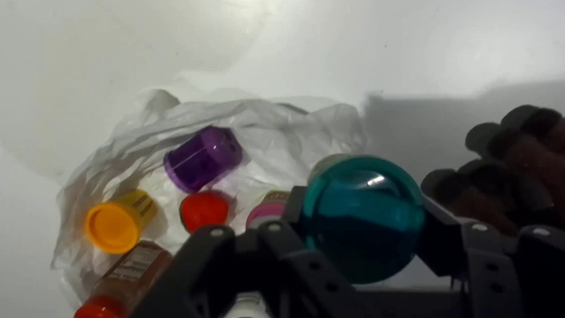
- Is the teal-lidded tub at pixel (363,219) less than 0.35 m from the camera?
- yes
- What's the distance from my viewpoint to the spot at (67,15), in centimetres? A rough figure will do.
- About 33 cm from the camera.
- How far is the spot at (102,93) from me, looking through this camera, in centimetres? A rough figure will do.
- The camera is 35 cm from the spot at (102,93).
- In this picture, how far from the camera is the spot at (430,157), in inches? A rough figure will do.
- Its depth is about 13 in.
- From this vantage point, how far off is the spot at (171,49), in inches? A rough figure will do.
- It's roughly 13 in from the lens.
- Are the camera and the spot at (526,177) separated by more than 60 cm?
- no
